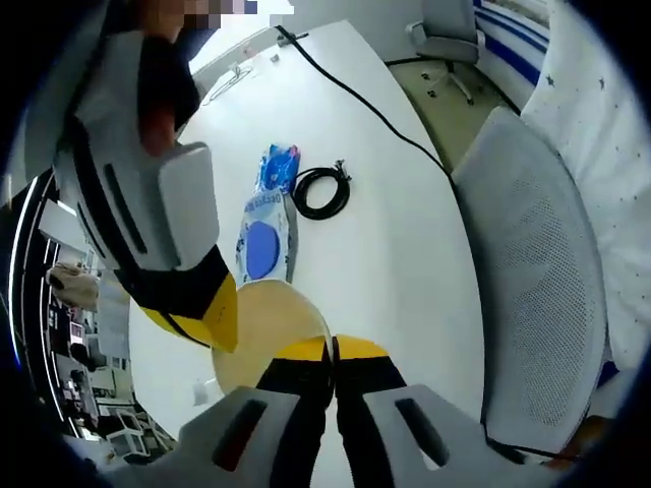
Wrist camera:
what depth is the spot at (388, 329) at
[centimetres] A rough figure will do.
28 cm
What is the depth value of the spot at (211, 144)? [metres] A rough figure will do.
0.68 m
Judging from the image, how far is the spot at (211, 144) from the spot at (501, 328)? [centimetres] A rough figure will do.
100 cm
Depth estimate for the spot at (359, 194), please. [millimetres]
364 mm
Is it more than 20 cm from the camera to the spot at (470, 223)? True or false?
true
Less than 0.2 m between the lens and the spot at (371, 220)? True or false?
false
